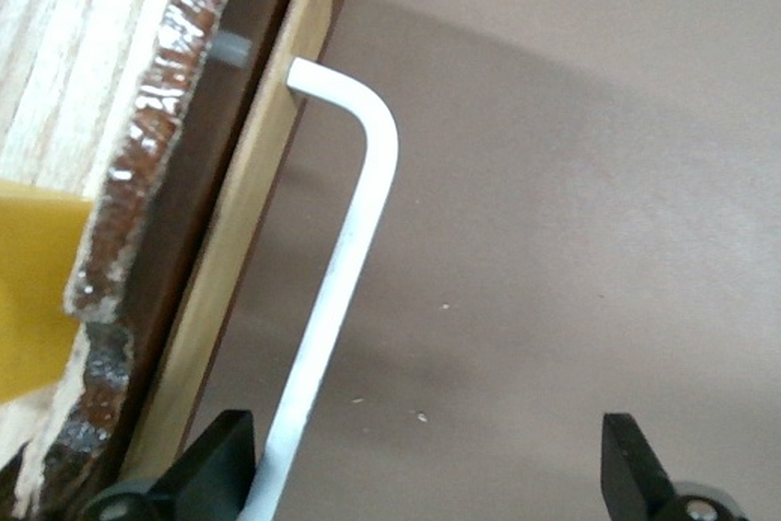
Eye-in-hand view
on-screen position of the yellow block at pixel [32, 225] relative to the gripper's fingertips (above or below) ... Above
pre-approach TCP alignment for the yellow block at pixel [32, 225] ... Left by 8.1cm, then up by 6.5cm
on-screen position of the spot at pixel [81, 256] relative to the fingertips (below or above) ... Above
